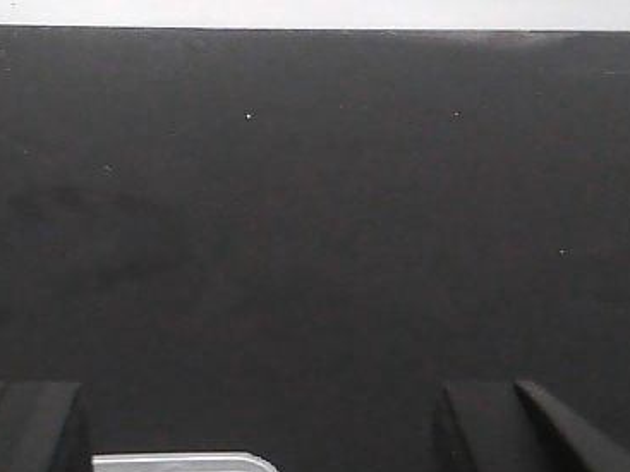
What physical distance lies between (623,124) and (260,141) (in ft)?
0.913

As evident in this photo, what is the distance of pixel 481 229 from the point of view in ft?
1.833

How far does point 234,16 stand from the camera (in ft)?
2.340

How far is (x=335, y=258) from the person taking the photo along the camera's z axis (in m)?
0.526

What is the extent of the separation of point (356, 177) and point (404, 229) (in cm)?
5.8

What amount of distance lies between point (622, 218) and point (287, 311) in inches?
9.51

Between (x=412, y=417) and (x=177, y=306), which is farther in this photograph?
(x=177, y=306)

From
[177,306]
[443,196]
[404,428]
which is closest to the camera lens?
[404,428]

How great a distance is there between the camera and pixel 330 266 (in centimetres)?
52.1

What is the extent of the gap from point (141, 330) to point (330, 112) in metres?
0.251

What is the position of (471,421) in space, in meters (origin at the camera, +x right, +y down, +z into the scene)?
(0.018, 0.022, 0.103)

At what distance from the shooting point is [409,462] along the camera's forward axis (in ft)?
1.393

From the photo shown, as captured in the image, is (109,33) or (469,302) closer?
(469,302)

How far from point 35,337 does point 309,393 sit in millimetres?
153

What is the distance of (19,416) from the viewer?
0.099 metres

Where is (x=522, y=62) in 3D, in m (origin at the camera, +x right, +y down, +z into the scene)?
(0.171, -0.144, 0.716)

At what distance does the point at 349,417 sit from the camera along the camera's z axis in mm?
440

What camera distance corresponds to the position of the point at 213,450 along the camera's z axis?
1.370 ft

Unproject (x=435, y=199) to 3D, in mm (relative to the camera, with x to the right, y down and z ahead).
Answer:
(80, -24, 576)

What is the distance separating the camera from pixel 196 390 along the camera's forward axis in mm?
443

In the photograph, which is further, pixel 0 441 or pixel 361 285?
pixel 361 285

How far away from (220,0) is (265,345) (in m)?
0.351

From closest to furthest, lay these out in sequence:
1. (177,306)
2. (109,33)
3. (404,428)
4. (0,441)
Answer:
(0,441), (404,428), (177,306), (109,33)
